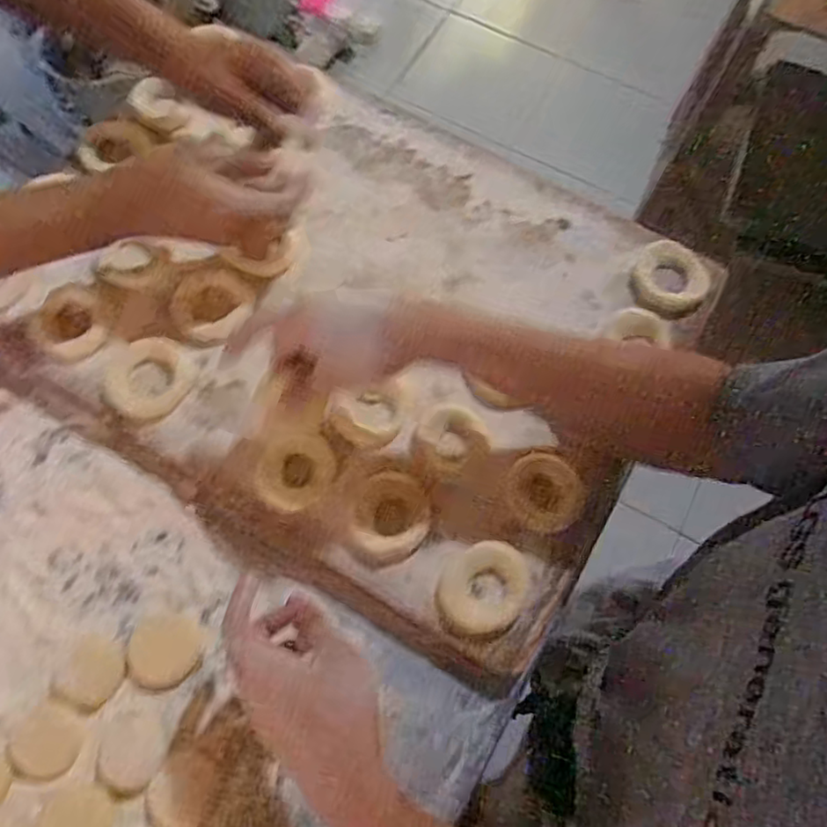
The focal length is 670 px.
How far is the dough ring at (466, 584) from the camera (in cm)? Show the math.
Edges: (484, 540), (484, 637)
Actual size ≈ 7.5 cm
Size in pixels = 637 - 540 = 97 px
Distance from the camera = focal length × actual size / size in pixels = 670 × 7.5 / 97 = 51.8 cm
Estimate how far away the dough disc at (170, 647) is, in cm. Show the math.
Edges: (126, 652), (203, 652)
Actual size ≈ 5.9 cm
Size in pixels = 203 - 126 = 77 px
Distance from the camera = focal length × actual size / size in pixels = 670 × 5.9 / 77 = 51.3 cm
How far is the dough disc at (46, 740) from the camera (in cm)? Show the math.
Edges: (73, 713), (17, 776)
Actual size ≈ 6.0 cm
Size in pixels = √((73 - 17)² + (776 - 713)²) = 84 px
Distance from the camera = focal length × actual size / size in pixels = 670 × 6.0 / 84 = 47.9 cm
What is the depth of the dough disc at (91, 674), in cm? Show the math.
Edges: (115, 641), (70, 705)
Actual size ≈ 5.9 cm
Size in pixels = √((115 - 70)² + (705 - 641)²) = 78 px
Distance from the camera = focal length × actual size / size in pixels = 670 × 5.9 / 78 = 50.7 cm
